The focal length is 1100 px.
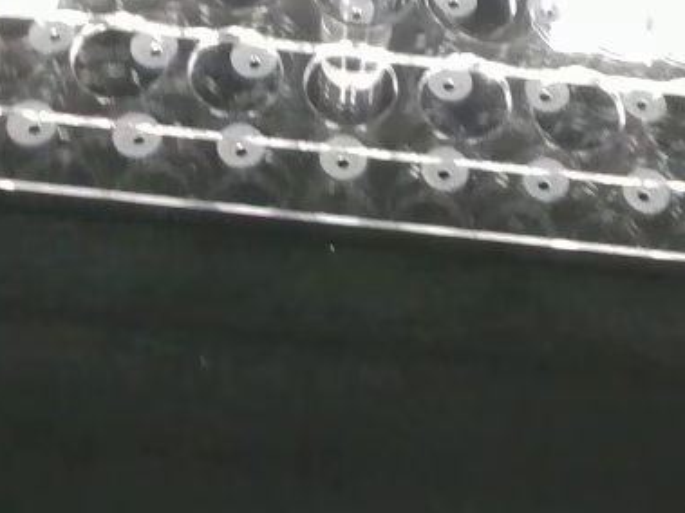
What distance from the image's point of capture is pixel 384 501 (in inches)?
9.13

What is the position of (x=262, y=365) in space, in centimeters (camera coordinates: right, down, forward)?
(-1.7, 2.4, 24.2)

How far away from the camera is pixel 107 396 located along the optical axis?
23.8cm

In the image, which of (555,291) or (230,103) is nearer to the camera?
(230,103)

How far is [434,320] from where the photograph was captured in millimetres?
248

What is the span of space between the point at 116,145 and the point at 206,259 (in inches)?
1.39

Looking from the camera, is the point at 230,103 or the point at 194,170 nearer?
the point at 230,103

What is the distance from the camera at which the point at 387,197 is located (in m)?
0.258

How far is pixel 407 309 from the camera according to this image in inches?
9.81

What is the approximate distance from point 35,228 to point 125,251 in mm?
21

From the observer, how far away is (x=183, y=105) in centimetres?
22.5

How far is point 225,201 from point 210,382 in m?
0.043

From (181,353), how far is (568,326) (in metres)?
0.087

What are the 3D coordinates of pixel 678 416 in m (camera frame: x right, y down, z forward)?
(0.074, 0.035, 0.243)

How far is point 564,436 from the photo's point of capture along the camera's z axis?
0.786 ft

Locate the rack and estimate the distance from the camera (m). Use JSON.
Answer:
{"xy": [367, 181], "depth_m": 0.258}

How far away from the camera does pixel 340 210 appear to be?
256 mm
